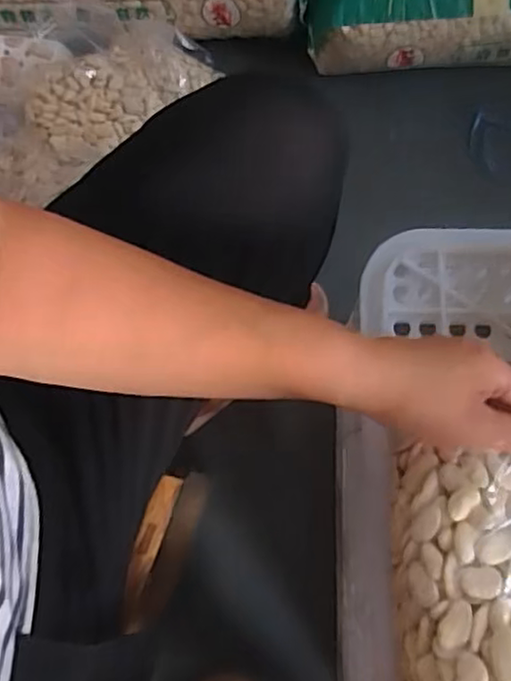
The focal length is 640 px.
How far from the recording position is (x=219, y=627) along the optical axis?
2.494 ft

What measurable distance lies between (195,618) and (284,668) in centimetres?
10.4

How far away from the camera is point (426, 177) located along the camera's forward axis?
2.574ft

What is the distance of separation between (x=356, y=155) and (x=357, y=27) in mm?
160

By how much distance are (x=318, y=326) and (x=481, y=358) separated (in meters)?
0.096

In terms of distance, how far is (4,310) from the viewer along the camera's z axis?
1.083 feet

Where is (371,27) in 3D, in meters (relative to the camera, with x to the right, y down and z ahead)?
(0.142, -0.384, 0.709)

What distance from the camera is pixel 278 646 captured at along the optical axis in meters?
0.752

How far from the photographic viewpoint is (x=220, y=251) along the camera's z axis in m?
0.376

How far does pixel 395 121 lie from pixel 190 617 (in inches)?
24.06

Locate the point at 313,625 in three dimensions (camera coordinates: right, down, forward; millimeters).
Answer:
(67, 287, 756)

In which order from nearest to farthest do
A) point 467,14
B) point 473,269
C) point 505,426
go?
point 505,426, point 473,269, point 467,14

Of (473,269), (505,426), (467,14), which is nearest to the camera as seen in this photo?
(505,426)

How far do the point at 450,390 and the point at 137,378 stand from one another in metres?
0.167

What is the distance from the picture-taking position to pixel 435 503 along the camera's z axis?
0.381 meters

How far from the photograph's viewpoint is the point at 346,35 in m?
0.717

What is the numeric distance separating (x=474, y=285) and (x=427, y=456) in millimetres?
136

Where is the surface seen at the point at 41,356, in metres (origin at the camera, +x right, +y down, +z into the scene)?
(-0.107, 0.003, 0.347)

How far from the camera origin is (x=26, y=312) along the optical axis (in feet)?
1.090

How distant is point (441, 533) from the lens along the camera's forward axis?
0.376 m

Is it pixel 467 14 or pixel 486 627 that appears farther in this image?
pixel 467 14

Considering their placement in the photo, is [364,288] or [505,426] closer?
[505,426]
